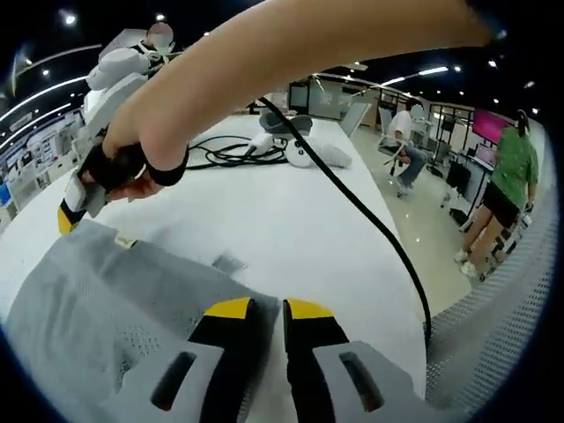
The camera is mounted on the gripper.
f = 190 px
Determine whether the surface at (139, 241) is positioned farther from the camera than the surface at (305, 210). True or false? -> false
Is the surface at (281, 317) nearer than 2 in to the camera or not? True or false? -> false
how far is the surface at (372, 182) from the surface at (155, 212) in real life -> 14.4 in
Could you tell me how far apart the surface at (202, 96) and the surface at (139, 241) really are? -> 6.8 in
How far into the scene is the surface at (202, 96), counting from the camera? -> 2.6 in
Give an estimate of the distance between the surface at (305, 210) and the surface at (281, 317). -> 5.6 in
